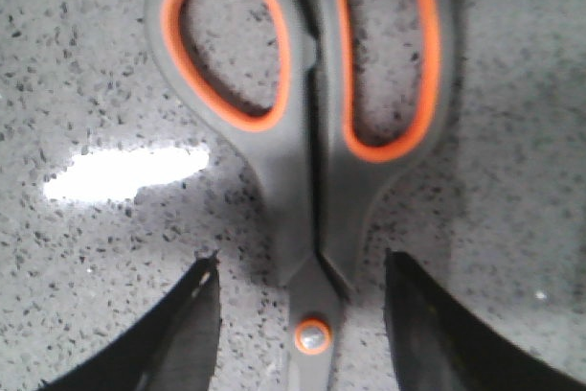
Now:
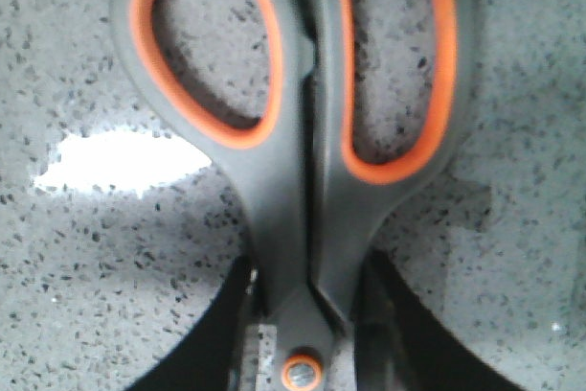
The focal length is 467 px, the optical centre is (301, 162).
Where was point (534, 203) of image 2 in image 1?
[517, 181]
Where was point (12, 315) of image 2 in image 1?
[51, 285]
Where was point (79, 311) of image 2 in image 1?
[112, 281]
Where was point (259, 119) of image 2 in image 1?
[271, 106]
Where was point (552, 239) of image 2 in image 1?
[533, 213]
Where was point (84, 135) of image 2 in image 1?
[120, 121]
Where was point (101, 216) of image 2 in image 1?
[134, 193]
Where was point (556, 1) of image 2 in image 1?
[529, 3]
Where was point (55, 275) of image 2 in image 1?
[91, 248]
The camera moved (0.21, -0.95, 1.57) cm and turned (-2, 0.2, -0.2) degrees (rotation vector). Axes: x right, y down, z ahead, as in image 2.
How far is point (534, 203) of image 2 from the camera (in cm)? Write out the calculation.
In image 1: (517, 181)
Lens distortion: small
With the camera's turn undone = (517, 181) rotated by (2, -0.2, 0.2) degrees = (515, 165)
Disparity in y = 165 − 203 = -38 px
Pixels from centre = 165 − 162 = 3 px
Depth = (focal length × move down − pixels from centre × move ahead) / disparity = (467 × (-0.95) − 3 × 1.57) / (-38) = (-443.65 − 4.71) / (-38) = -448.36 / (-38) = 11.8 cm
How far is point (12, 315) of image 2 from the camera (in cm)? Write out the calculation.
In image 1: (51, 285)
Lens distortion: small
With the camera's turn undone = (51, 285) rotated by (2, -0.2, 0.2) degrees = (51, 267)
Disparity in y = 267 − 315 = -48 px
Pixels from centre = 267 − 162 = 105 px
Depth = (focal length × move down − pixels from centre × move ahead) / disparity = (467 × (-0.95) − 105 × 1.57) / (-48) = (-443.65 − 164.85) / (-48) = -608.5 / (-48) = 12.7 cm
